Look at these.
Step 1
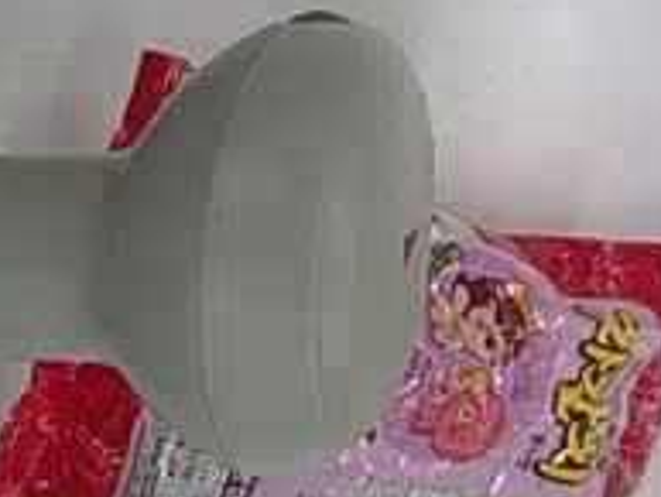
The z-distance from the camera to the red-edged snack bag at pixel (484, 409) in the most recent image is 10.2 inches.
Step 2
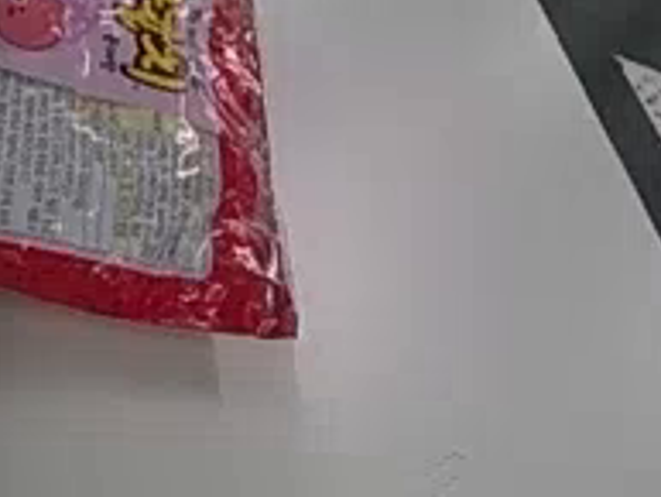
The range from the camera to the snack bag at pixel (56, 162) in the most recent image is 8.7 inches.
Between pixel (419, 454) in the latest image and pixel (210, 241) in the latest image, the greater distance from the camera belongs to pixel (419, 454) in the latest image.
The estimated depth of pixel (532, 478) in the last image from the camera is 12.7 inches.
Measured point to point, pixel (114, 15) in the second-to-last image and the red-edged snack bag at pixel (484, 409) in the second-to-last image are 7.4 inches apart.
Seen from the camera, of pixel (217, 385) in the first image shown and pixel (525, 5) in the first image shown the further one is pixel (525, 5) in the first image shown.
